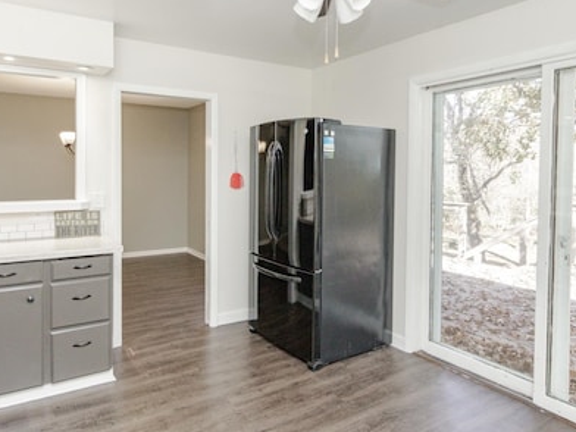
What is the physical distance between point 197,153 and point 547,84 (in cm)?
525

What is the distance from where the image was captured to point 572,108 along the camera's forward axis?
2.48 meters

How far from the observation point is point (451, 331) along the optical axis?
3.40m

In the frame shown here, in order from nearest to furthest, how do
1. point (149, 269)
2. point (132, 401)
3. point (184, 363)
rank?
1. point (132, 401)
2. point (184, 363)
3. point (149, 269)

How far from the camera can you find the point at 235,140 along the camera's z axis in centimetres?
398

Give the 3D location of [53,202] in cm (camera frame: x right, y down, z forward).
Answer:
(-168, -11, 314)

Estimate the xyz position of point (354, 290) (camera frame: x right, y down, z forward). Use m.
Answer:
(0.50, 0.55, 3.35)

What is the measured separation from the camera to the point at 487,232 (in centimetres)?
310

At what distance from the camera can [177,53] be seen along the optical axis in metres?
3.60

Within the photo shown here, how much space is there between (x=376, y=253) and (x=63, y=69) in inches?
106

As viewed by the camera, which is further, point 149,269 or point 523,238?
point 149,269

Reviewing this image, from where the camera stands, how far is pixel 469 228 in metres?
3.20

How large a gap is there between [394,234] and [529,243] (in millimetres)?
998

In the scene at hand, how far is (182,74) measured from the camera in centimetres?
365

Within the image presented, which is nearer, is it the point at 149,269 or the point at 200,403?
the point at 200,403

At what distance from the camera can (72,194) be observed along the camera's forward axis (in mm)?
3292

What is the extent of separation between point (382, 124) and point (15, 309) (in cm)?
287

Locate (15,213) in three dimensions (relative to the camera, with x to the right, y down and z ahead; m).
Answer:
(-1.90, -0.02, 3.06)

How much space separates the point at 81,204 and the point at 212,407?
1712 mm

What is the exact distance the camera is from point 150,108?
6744 millimetres

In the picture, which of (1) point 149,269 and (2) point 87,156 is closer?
(2) point 87,156

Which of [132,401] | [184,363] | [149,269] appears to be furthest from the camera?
[149,269]

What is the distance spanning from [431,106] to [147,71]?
2282 millimetres
